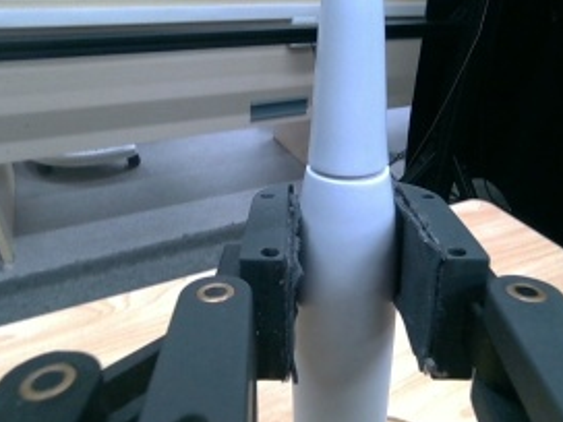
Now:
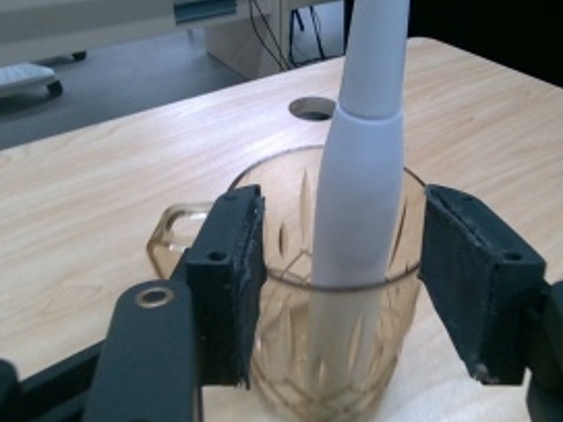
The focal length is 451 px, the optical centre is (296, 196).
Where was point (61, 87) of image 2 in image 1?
[138, 160]
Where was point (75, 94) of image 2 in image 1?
[150, 167]
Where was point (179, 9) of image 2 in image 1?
[254, 108]
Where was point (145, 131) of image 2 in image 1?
hidden
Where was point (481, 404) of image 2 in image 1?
out of view
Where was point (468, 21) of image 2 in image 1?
[529, 148]
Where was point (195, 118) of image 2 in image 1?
hidden
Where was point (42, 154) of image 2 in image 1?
[139, 306]
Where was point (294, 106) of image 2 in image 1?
hidden
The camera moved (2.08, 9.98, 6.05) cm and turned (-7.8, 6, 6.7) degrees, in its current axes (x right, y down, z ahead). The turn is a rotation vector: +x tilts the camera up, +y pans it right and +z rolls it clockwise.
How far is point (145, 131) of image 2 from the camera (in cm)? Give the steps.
Match in image 1: hidden, so can't triangulate
Depth ~ 38.7 cm
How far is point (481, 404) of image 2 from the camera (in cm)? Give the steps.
Match in image 1: out of view, so can't triangulate
Depth ~ 20.7 cm
